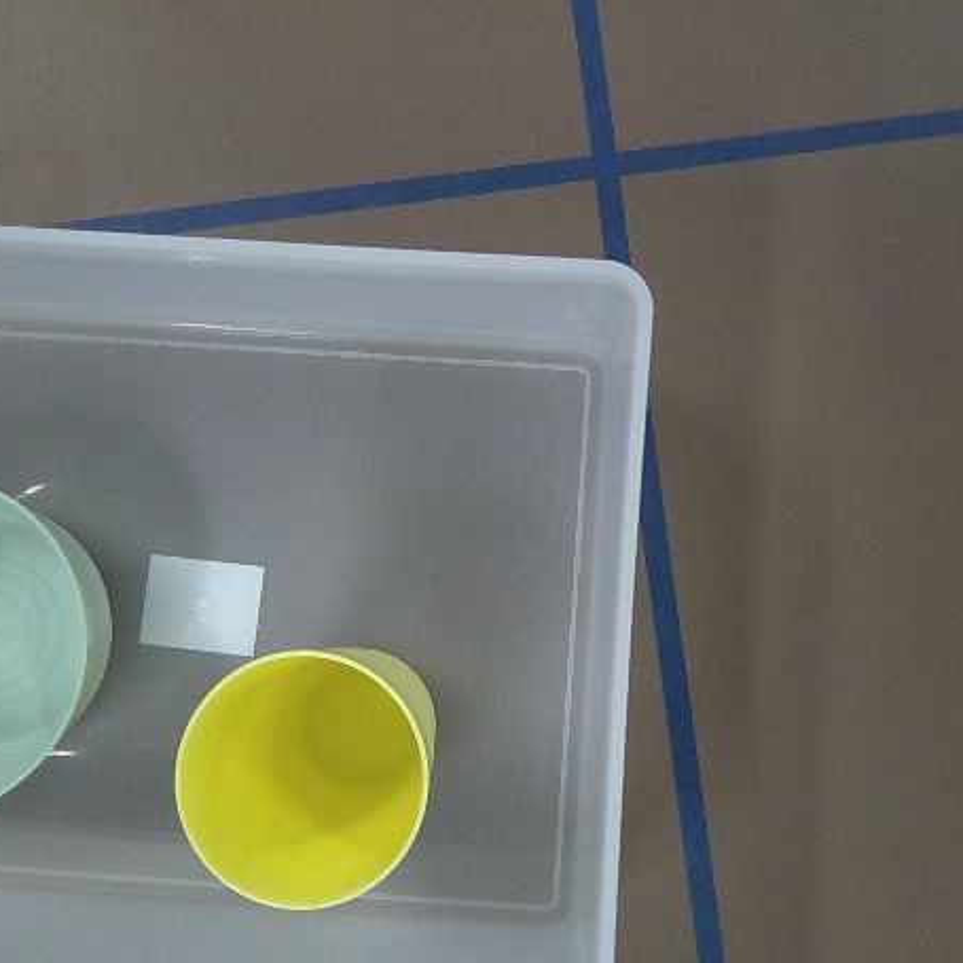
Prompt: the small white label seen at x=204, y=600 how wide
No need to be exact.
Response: ~2 inches

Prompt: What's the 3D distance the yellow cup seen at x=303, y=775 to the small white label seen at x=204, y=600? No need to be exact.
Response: ~3 inches

